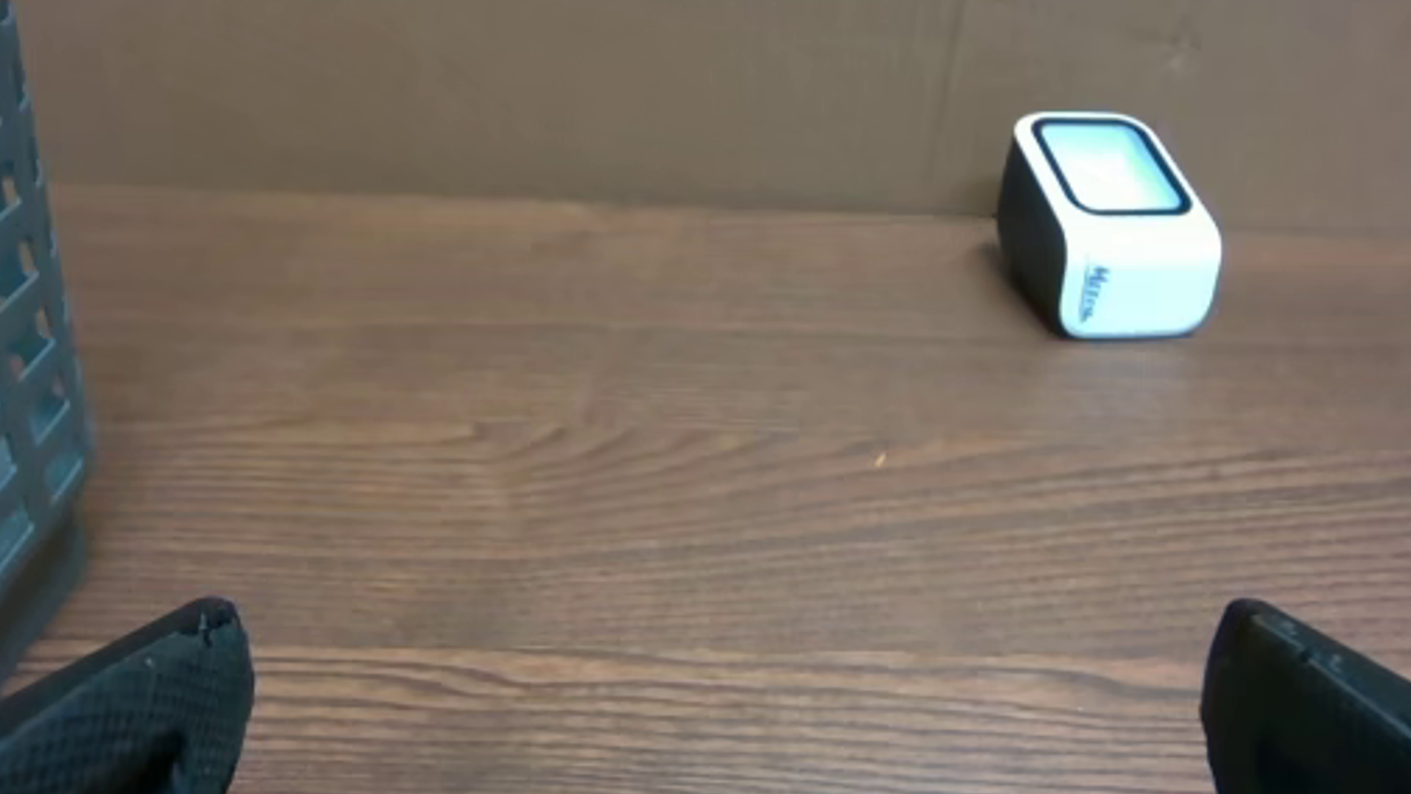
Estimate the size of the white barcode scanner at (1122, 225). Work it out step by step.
Real span ≈ 11.5 cm
Edges: (998, 225), (1214, 225)
Span in the image = 1214 - 998 = 216 px
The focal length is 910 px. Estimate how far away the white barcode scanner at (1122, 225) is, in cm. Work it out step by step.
Depth = focal length · real span / span in the image = 910 · 11.5 / 216 = 48.4 cm
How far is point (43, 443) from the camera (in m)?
0.271
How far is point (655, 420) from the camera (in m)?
0.405
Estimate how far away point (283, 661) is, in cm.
28.4
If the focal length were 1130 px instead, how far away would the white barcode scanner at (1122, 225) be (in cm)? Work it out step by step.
Depth = focal length · real span / span in the image = 1130 · 11.5 / 216 = 60.2 cm
